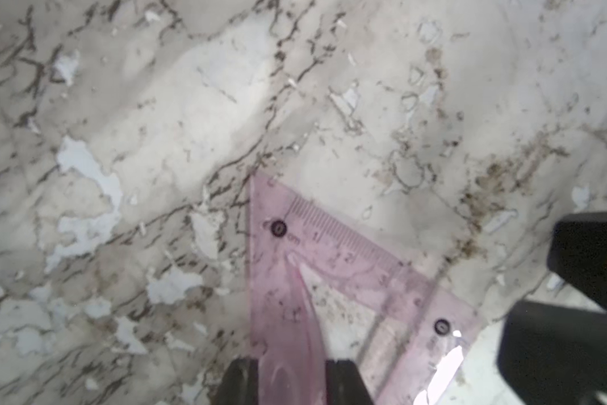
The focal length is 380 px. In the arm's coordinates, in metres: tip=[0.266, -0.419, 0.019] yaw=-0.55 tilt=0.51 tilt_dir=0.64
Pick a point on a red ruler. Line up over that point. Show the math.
Red ruler: pixel (409, 364)
Going straight down, the gripper lands at: (284, 368)
Gap right in the image ≈ 0.036 m
Gap up in the image ≈ -0.004 m
Image right, in the arm's axes = (cos(yaw), sin(yaw)) = (cos(-0.55), sin(-0.55)) = (0.853, -0.523)
Image up, in the arm's axes = (-sin(yaw), cos(yaw)) = (0.523, 0.853)
Move = gap right × image right + gap up × image up = 0.036 × (0.853, -0.523) + (-0.004) × (0.523, 0.853) = (0.029, -0.022) m
Target = tip + move = (0.266, -0.419) + (0.029, -0.022) = (0.295, -0.441) m
Distance to move = √(0.029² + (-0.022)²) = 0.036 m
Lined up before moving (within 0.02 m)? 0.036 ≥ 0.02, so no
